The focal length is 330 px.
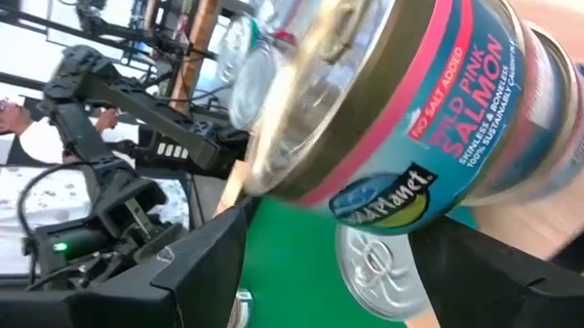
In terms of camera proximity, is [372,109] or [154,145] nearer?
[372,109]

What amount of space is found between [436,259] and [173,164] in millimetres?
1949

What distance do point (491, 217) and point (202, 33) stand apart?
1532 mm

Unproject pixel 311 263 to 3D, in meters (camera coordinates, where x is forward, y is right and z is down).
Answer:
(0.543, 0.032, 0.163)

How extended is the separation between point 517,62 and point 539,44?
0.041m

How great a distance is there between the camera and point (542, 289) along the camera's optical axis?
5.7 cm

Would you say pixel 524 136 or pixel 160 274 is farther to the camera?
pixel 524 136

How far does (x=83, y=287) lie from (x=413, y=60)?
0.400 m

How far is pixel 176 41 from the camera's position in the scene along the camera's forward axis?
5.163 ft

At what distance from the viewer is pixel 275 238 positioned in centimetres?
65.5

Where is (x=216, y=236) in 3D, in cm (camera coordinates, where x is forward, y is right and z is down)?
(8.1, -1.8, 1.7)

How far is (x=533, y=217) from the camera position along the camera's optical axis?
6.27 inches

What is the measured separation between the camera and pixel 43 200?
10.045 feet

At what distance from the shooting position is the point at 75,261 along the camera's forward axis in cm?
38.6

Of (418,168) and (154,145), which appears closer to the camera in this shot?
(418,168)

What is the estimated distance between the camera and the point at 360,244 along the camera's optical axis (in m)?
0.210

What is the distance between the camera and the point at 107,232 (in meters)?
0.409
